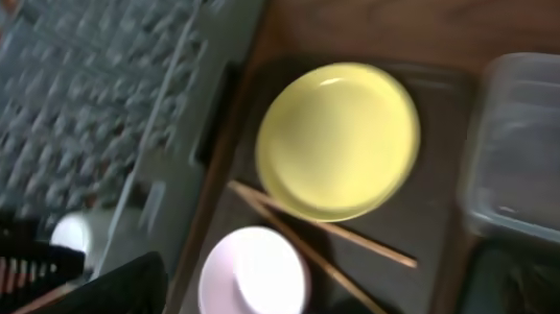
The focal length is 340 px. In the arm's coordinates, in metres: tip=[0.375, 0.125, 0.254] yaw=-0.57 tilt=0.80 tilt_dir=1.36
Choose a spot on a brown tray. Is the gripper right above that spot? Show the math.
Brown tray: pixel (409, 224)
Going straight down, the gripper lands at: (423, 271)
Error right in the image ≈ -0.011 m
Error up in the image ≈ 0.045 m
Image right, in the arm's axes = (cos(yaw), sin(yaw)) = (cos(-0.57), sin(-0.57)) = (0.842, -0.540)
Image up, in the arm's axes = (-sin(yaw), cos(yaw)) = (0.540, 0.842)
Move = error right * image right + error up * image up = -0.011 * (0.842, -0.540) + 0.045 * (0.540, 0.842) = (0.015, 0.044) m
New position = tip + move = (0.375, 0.125) + (0.015, 0.044) = (0.390, 0.169) m
Length of the move = sqrt(0.015^2 + 0.044^2) = 0.046 m
Lined up (within 0.02 m)? 0.046 >= 0.02, so no
